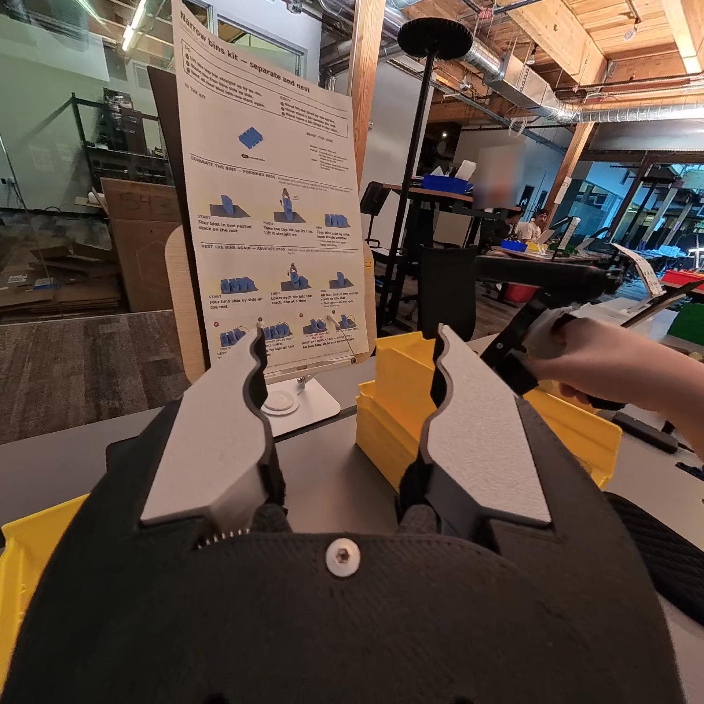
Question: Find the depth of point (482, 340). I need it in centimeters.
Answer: 118.8

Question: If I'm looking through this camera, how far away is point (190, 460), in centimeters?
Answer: 7.1

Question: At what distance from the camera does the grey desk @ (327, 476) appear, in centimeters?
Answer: 47.7

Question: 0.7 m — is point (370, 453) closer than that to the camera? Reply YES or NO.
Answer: YES

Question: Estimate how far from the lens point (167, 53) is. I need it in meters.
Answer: 3.461

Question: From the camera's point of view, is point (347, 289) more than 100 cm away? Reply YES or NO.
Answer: NO

